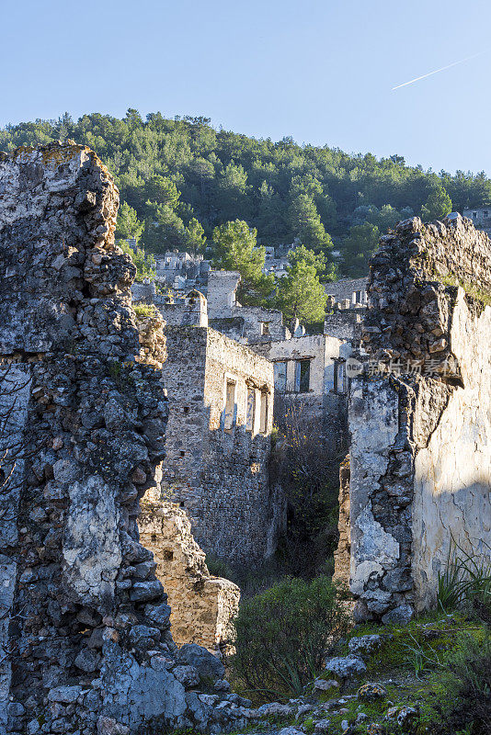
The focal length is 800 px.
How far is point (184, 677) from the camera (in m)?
5.586
